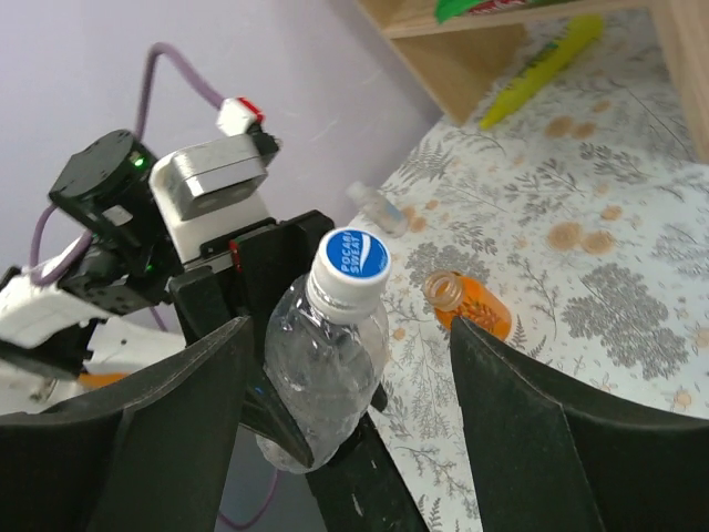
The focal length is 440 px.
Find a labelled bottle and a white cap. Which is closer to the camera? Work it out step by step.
Labelled bottle: pixel (454, 294), depth ≈ 45.0 cm
White cap: pixel (350, 270), depth ≈ 16.4 cm
Comparison: 16.4 < 45.0
Answer: white cap
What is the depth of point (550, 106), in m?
0.62
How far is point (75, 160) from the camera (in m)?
0.28
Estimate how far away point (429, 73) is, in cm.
67.7
